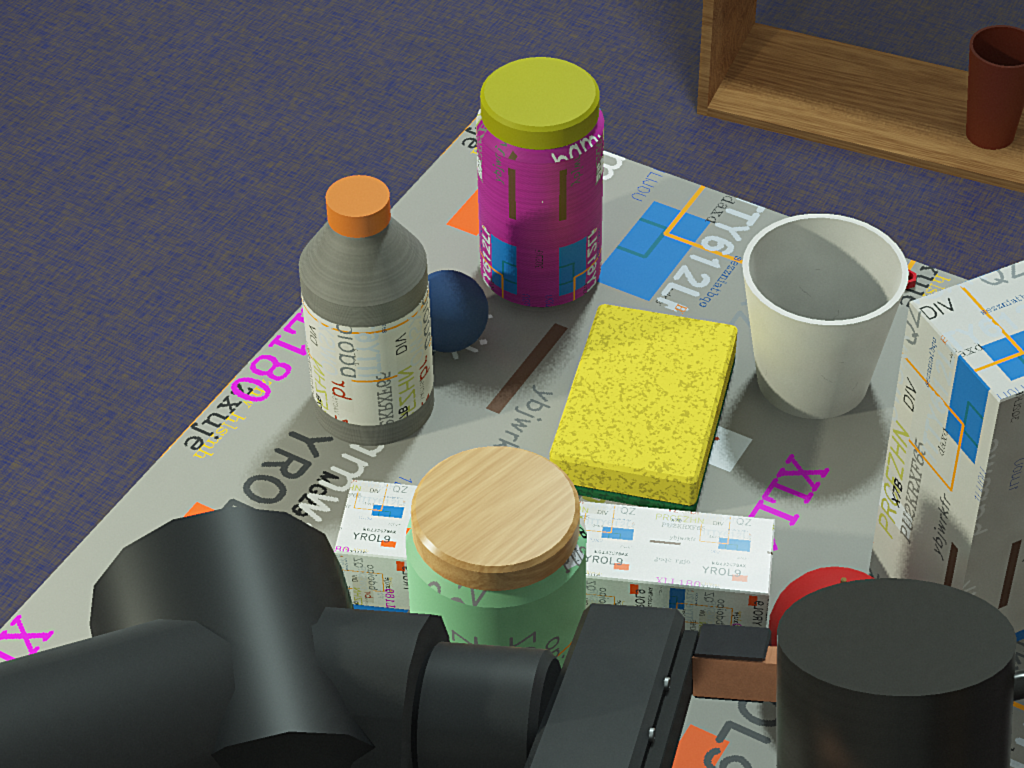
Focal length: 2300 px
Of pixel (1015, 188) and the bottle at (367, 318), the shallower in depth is the bottle at (367, 318).
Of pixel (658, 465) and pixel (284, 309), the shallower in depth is pixel (658, 465).
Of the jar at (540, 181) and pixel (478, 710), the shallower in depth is pixel (478, 710).
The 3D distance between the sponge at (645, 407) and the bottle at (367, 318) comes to 148 mm.
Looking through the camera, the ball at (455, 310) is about 1171 mm away.
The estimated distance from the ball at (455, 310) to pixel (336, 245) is 107 mm.
